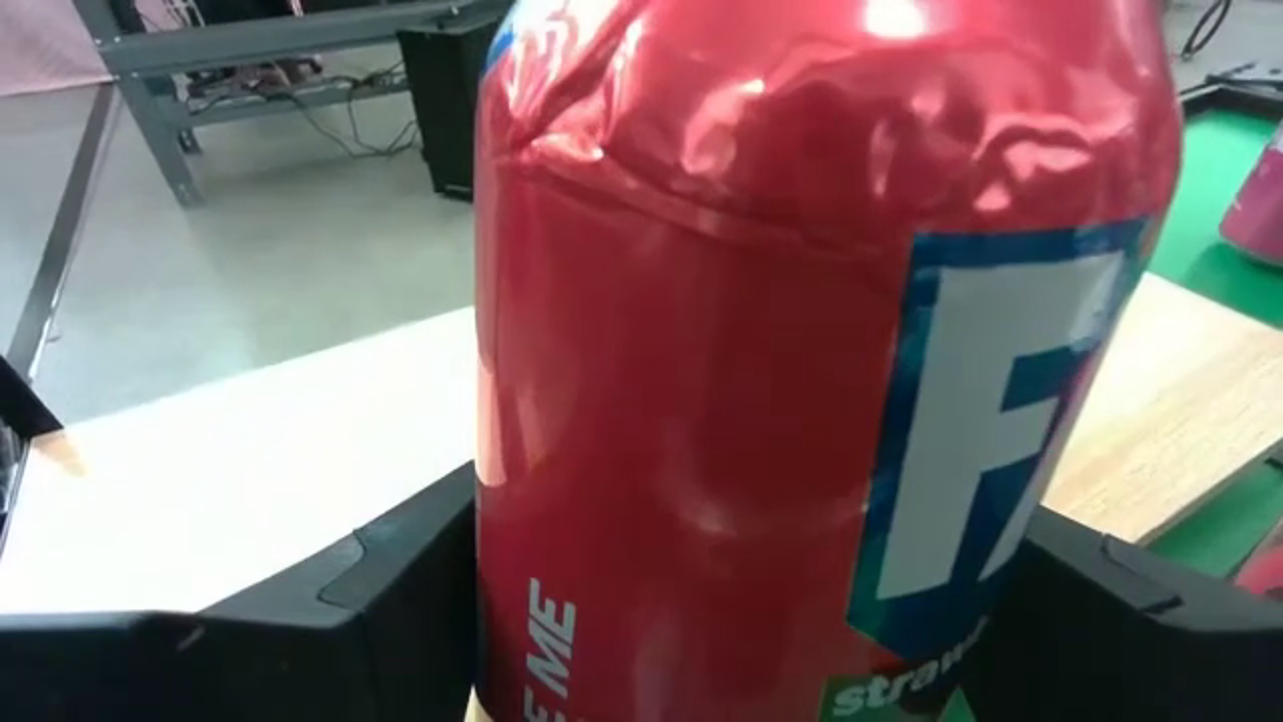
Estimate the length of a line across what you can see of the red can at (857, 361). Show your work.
Actual size ≈ 5.3 cm
Edge pixels: (482, 361), (1095, 361)
Size in the image = 1095 − 482 = 613 px
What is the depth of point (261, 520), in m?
0.18
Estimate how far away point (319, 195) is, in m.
2.27
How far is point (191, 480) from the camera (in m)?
0.19
